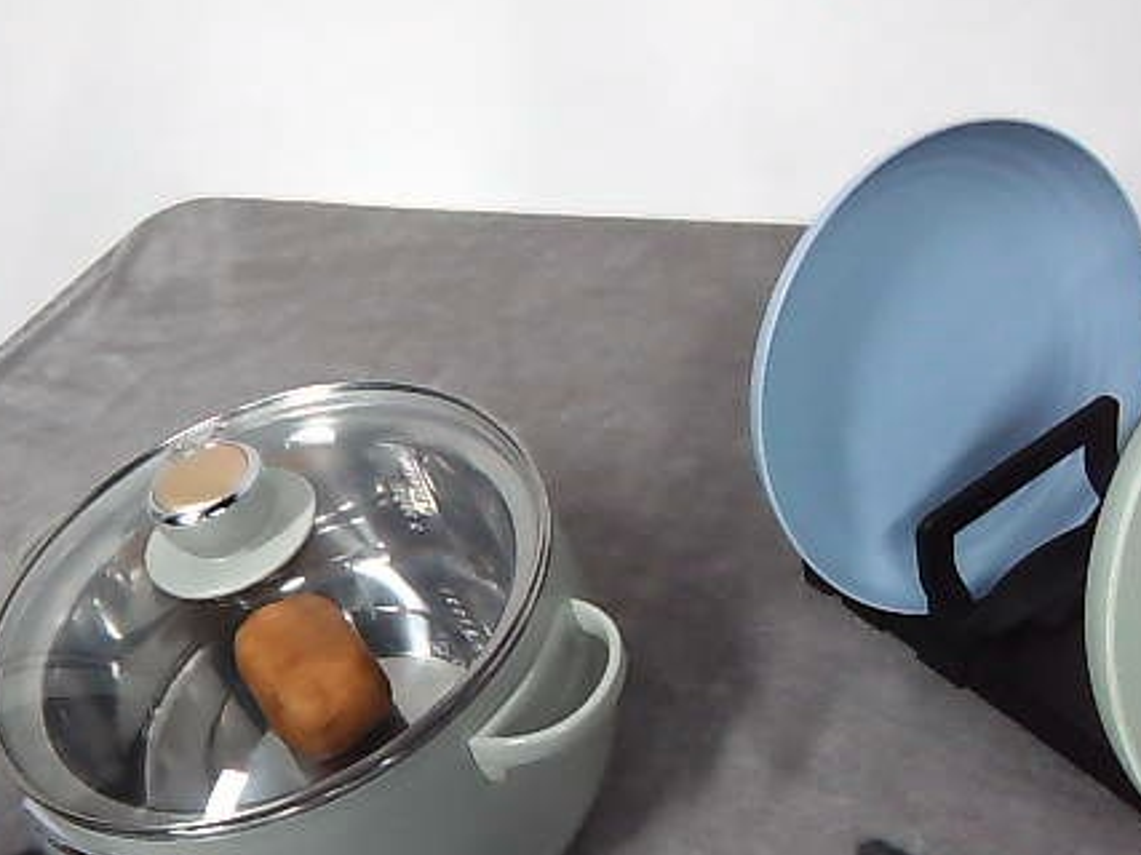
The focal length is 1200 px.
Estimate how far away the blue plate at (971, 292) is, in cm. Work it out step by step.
True span ≈ 19.4 cm
Edges: (769, 501), (1120, 192)
Apparent span = sqrt((1120 - 769)^2 + (501 - 192)^2) = 468 px
Depth = focal length * true span / apparent span = 1200 * 19.4 / 468 = 49.7 cm
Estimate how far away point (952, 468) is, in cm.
52.6
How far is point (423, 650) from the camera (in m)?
0.588
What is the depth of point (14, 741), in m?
0.473
